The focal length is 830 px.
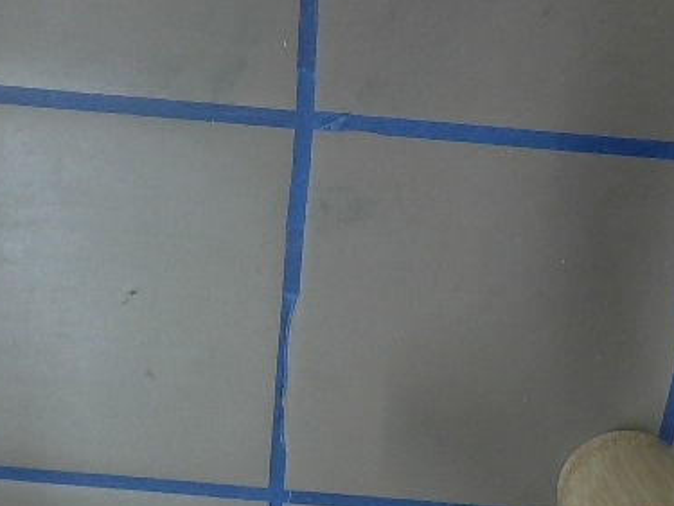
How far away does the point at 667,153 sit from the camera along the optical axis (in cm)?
46.0

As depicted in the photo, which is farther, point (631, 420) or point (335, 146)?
point (631, 420)

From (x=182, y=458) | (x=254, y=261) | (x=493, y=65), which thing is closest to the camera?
(x=493, y=65)

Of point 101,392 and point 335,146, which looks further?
point 101,392

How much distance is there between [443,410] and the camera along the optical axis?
0.509 metres

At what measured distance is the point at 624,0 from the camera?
43.9cm

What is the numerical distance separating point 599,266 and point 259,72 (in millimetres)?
223

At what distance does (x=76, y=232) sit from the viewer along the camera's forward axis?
486 mm

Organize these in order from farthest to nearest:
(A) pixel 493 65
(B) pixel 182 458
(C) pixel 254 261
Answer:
(B) pixel 182 458 > (C) pixel 254 261 > (A) pixel 493 65

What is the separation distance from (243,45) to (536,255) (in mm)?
203

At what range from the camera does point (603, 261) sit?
1.572ft

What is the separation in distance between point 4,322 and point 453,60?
0.305 m

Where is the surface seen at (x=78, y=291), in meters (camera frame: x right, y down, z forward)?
(-0.153, 0.023, 0.496)

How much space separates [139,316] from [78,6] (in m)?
0.178

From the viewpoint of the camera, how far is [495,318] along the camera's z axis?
19.35 inches

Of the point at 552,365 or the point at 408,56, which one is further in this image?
the point at 552,365

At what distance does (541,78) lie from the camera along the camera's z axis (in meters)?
0.451

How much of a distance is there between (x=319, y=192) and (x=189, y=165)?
2.92 inches

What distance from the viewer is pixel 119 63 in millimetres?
458

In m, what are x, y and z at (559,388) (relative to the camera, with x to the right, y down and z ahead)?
(0.136, 0.083, 0.503)

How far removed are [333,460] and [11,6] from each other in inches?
12.65

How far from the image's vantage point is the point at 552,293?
486 millimetres

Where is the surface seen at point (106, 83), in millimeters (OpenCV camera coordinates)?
(-126, -93, 461)
